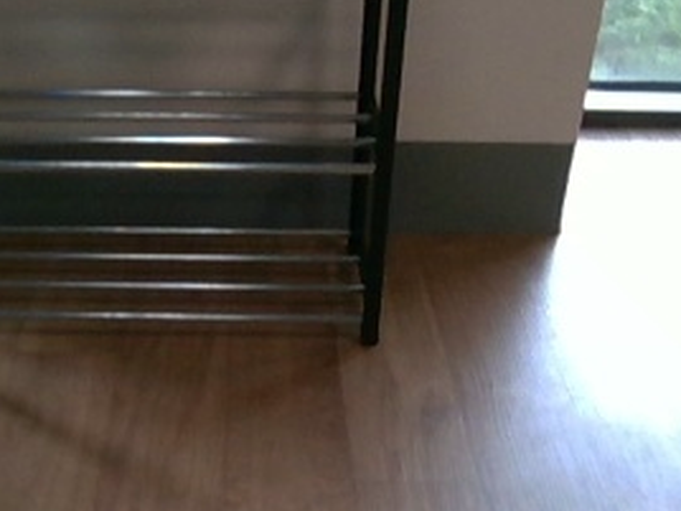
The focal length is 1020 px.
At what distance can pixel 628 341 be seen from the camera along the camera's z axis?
3.545 feet

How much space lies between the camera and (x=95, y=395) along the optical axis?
93.9 cm

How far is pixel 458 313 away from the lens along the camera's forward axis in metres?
1.11

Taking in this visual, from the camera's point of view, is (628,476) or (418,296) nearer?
(628,476)

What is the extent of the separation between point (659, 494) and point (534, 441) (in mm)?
114

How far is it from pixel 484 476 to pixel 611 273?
16.06 inches

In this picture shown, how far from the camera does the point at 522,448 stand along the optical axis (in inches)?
36.04

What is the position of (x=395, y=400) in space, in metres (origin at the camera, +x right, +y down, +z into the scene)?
(0.051, 0.139, 0.967)

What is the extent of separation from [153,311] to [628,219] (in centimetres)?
62.0

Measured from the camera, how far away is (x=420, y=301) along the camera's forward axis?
3.689 feet

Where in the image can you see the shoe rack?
[128, 125]

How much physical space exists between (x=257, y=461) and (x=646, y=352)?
0.43 metres

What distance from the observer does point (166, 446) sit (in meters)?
0.89

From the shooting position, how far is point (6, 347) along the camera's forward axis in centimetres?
99.7

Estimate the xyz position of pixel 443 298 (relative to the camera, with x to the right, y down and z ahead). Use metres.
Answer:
(0.111, 0.049, 1.133)

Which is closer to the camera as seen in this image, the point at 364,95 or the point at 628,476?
the point at 628,476

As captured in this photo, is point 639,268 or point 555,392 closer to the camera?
point 555,392

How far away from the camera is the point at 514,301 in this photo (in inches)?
44.72
